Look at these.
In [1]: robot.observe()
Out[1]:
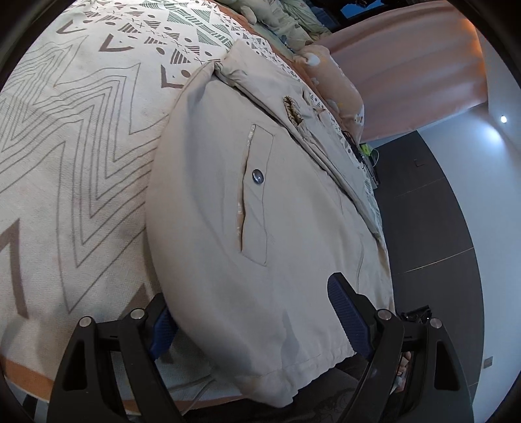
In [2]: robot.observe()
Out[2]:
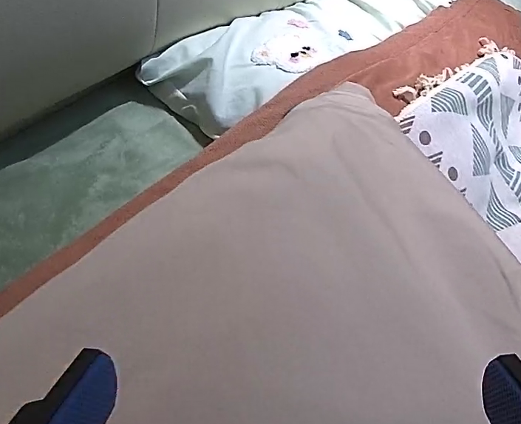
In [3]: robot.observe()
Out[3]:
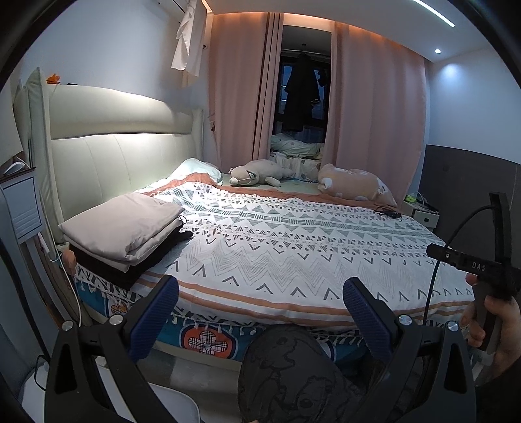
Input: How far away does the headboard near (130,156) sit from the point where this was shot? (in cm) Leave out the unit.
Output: 86.2
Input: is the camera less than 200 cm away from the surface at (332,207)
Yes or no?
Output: Yes.
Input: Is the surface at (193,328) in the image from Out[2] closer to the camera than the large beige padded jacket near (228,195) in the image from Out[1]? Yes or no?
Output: No.
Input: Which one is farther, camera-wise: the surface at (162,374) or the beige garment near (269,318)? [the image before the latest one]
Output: beige garment near (269,318)
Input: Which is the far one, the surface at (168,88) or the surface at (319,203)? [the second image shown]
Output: surface at (168,88)
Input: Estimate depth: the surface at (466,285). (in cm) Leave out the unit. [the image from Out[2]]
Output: 23.3
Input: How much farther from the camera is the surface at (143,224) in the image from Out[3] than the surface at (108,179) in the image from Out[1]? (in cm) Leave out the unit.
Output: 37.3
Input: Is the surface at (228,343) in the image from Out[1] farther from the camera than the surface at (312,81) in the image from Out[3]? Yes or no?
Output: No.
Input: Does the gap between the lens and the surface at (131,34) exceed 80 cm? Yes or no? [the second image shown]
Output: No.
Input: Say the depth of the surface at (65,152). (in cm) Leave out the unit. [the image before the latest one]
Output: 39.5
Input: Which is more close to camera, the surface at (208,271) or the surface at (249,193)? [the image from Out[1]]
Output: surface at (208,271)
